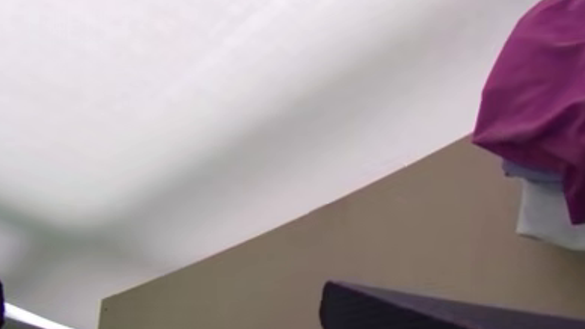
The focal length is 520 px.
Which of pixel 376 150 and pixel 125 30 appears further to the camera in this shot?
pixel 376 150

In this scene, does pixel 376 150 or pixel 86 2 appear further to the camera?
pixel 376 150

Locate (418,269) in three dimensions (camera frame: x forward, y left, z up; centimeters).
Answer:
(54.7, -14.0, -11.1)

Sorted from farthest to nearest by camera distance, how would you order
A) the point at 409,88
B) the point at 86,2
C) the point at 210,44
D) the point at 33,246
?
the point at 33,246, the point at 409,88, the point at 210,44, the point at 86,2

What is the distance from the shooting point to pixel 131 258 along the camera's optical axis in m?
0.933

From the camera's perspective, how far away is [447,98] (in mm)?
612

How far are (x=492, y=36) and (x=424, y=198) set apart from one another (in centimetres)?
19.5

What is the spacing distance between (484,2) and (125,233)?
666 mm

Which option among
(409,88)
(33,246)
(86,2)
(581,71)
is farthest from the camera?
(33,246)

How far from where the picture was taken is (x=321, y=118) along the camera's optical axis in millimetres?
638

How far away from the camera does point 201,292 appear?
0.788 m

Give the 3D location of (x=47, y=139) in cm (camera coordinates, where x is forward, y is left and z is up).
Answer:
(63.7, 32.5, 3.4)

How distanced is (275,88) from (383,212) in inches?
7.61

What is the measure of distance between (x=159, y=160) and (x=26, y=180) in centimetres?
22.0

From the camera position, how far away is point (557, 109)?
13.40 inches

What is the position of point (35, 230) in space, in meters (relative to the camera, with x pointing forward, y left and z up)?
(0.839, 0.454, -0.120)

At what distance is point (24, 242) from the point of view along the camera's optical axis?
34.29 inches

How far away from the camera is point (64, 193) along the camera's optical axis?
0.746 meters

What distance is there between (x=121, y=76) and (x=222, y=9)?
14.9 centimetres

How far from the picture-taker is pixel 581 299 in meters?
0.406

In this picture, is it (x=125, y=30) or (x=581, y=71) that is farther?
(x=125, y=30)

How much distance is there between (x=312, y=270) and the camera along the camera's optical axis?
2.139 feet

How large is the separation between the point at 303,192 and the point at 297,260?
0.123 m
